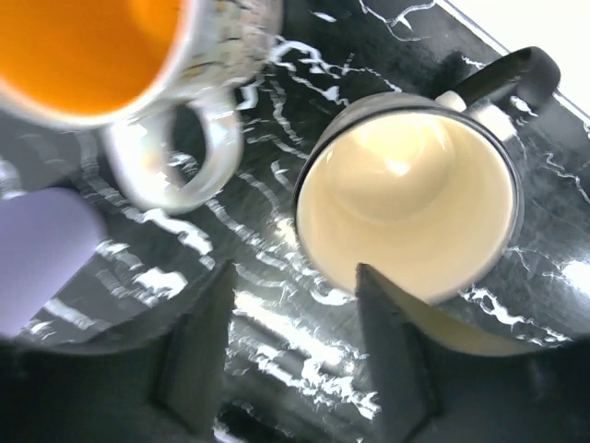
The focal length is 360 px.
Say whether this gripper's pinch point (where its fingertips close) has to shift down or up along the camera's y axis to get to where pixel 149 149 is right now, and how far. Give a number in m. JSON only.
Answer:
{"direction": "up", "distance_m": 0.046}

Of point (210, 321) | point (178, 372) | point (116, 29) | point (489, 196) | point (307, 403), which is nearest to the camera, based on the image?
point (178, 372)

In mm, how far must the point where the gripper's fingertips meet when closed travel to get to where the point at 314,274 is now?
117

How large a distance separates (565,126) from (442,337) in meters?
0.191

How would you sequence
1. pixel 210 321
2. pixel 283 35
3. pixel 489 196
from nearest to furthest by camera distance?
pixel 210 321
pixel 489 196
pixel 283 35

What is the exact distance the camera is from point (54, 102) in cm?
11.3

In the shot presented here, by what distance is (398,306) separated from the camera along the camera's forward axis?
9.6cm

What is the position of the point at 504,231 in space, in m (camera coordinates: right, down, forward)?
(0.080, 0.002, 0.139)

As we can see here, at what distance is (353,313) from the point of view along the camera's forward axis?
27.3 centimetres

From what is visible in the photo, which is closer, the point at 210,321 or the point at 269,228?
the point at 210,321

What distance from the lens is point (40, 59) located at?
0.120 meters

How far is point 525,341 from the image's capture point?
0.861 feet

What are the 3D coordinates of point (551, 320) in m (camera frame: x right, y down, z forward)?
(0.179, 0.067, 0.252)

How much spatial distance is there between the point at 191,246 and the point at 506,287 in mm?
226

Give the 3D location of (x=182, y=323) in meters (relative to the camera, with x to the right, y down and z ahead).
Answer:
(-0.028, 0.024, 0.086)

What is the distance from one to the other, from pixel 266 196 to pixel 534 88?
0.159 metres

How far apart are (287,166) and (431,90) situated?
9.6cm

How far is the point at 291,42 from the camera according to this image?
202 mm

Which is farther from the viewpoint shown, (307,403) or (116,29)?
(307,403)

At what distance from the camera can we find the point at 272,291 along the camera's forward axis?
10.83 inches

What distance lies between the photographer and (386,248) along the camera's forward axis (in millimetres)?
194

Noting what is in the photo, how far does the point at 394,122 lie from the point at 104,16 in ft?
0.499

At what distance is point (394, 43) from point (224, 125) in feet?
0.335

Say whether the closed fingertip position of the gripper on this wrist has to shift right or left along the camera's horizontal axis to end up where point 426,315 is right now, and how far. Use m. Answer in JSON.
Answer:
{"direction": "right", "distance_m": 0.034}

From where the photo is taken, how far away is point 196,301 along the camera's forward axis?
10.1 cm

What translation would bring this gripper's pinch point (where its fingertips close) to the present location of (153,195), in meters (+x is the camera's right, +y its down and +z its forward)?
(-0.052, -0.031, -0.015)

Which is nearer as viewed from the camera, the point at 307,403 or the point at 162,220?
the point at 162,220
